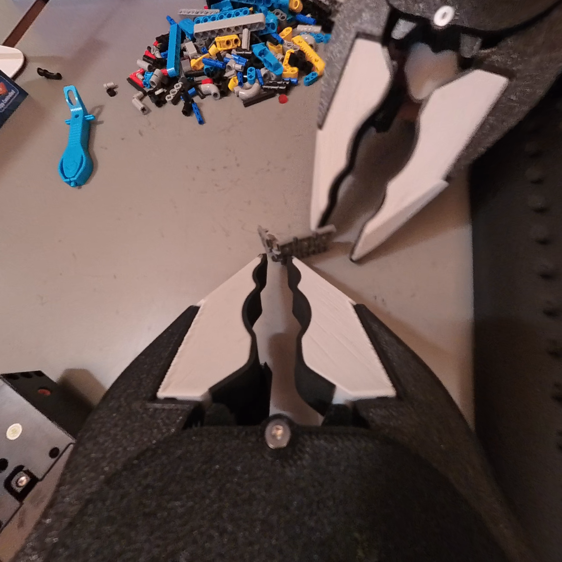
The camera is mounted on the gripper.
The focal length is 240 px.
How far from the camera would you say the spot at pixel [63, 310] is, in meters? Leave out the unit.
0.177
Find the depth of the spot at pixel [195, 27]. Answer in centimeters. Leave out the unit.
22.9
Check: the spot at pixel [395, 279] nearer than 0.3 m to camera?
Yep
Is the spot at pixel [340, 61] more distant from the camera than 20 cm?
Nope
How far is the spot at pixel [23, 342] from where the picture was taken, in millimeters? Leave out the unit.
172
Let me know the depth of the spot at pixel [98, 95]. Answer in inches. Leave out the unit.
9.6
